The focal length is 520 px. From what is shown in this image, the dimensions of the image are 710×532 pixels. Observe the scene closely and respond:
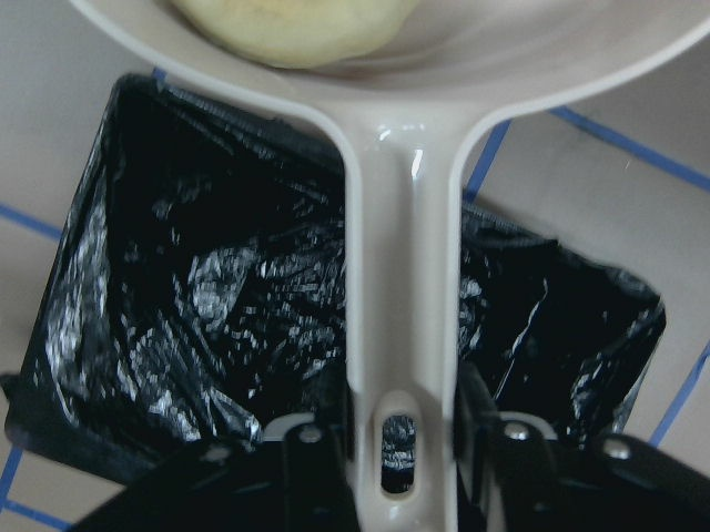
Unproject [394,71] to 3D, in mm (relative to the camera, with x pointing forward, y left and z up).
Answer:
(190, -11, 71)

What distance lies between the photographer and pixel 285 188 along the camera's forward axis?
0.338 metres

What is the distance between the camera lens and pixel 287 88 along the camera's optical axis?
162 millimetres

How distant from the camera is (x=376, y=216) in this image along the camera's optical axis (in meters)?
0.152

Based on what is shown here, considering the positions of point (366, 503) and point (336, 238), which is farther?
point (336, 238)

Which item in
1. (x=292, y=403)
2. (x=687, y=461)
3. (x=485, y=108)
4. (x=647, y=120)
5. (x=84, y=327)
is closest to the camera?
(x=485, y=108)

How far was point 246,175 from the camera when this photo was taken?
13.11 inches

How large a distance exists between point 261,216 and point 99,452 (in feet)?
0.573

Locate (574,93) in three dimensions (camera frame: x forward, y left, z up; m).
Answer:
(0.145, -0.059, 0.048)

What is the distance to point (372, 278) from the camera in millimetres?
152

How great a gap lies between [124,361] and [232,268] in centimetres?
8.7

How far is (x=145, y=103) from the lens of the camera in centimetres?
30.6

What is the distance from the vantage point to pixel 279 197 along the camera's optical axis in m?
0.338

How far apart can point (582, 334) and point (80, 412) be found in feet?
1.079

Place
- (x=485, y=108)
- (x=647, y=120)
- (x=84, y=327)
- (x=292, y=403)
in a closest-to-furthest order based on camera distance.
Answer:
1. (x=485, y=108)
2. (x=84, y=327)
3. (x=292, y=403)
4. (x=647, y=120)

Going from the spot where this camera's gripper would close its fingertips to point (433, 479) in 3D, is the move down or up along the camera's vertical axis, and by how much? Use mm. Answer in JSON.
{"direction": "down", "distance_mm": 25}

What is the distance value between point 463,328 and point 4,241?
0.345m

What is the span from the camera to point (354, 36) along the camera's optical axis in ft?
0.613

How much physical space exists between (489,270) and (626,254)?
0.406 ft

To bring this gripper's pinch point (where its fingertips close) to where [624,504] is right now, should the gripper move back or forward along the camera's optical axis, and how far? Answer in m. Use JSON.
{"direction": "back", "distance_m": 0.061}

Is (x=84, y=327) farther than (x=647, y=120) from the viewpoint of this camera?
No

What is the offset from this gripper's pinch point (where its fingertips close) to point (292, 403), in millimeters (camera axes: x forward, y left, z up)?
(200, 61, -58)

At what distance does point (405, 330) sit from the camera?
0.155 meters

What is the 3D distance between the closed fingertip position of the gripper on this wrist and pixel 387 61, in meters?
0.119

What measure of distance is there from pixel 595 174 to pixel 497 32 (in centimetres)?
23.4

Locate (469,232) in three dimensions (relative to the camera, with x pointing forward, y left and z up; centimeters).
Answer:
(36.0, -7.3, 2.2)

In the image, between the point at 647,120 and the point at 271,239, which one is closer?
the point at 271,239
